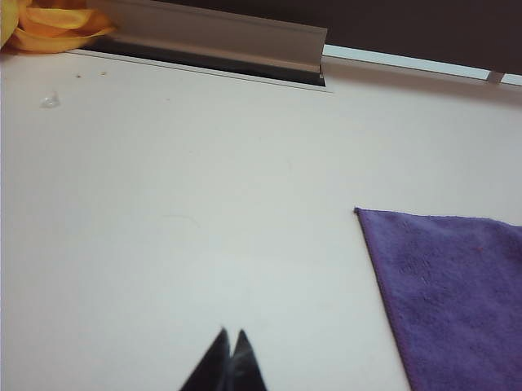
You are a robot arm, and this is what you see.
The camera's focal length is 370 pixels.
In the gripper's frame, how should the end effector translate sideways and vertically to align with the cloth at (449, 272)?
right: 14.2 centimetres, then down: 10.3 centimetres

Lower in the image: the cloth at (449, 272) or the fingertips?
the fingertips

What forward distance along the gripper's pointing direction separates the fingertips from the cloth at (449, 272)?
15.0 centimetres

